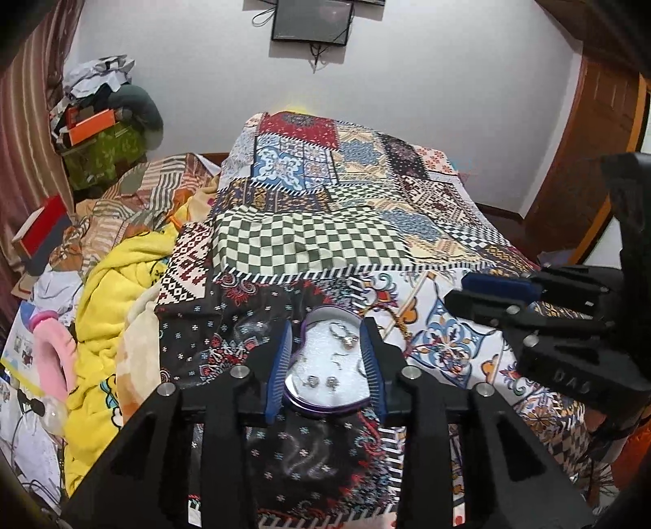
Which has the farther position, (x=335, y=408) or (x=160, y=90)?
(x=160, y=90)

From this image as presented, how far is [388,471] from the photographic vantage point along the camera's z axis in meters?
0.146

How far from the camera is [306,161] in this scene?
60.9 centimetres

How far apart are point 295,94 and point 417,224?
1227 mm

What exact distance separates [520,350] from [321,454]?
162 mm

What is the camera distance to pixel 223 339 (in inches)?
8.52

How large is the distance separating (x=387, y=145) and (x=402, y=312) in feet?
2.095

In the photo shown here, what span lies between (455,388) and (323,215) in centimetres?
33.8

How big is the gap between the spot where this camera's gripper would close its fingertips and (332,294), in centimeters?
15.0

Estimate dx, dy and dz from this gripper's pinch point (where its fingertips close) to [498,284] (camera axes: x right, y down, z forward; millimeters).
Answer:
(112, -20, 5)

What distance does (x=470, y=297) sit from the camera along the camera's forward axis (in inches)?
5.18

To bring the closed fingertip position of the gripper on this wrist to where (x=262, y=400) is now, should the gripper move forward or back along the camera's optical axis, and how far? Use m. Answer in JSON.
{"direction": "back", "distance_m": 0.062}

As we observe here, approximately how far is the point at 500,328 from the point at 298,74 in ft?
4.873

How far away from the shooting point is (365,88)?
1179 millimetres

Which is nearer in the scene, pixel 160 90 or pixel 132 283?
pixel 132 283

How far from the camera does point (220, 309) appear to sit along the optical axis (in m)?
0.232

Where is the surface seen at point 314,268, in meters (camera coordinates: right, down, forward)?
(-0.015, 0.008, 0.297)

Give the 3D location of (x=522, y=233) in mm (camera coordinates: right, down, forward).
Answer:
(1754, -256, 1732)

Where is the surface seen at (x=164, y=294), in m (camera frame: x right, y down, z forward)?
(-0.189, 0.037, 0.246)

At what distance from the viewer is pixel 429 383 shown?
0.232ft

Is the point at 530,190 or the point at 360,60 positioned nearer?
the point at 360,60

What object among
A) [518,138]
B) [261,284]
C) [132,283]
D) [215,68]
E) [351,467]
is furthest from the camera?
[518,138]

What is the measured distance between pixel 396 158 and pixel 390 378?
75.1 cm

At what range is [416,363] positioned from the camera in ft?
0.758

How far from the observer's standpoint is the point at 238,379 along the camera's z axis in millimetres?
73

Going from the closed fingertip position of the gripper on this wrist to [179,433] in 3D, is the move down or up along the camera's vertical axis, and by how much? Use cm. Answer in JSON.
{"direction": "down", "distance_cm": 1.7}

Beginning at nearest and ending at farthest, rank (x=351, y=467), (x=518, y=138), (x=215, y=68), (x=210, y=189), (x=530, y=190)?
(x=351, y=467) → (x=210, y=189) → (x=215, y=68) → (x=518, y=138) → (x=530, y=190)
